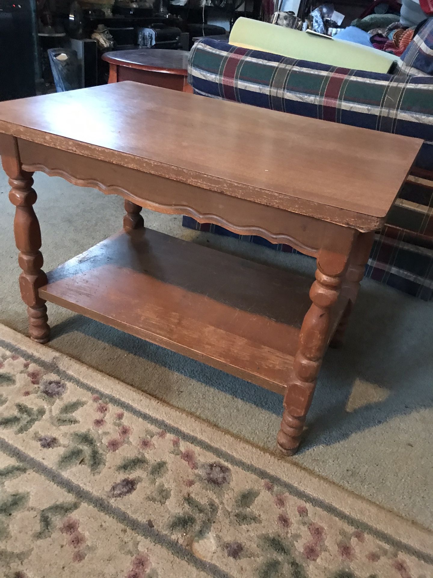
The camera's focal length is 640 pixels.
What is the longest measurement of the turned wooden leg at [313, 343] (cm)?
43.8 centimetres
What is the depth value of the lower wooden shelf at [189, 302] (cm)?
146.4 centimetres
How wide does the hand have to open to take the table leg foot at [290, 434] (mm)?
47 millimetres
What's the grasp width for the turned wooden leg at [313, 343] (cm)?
5.3 centimetres
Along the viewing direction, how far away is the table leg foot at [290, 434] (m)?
1.293 metres
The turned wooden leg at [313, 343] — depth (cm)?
120.2 centimetres
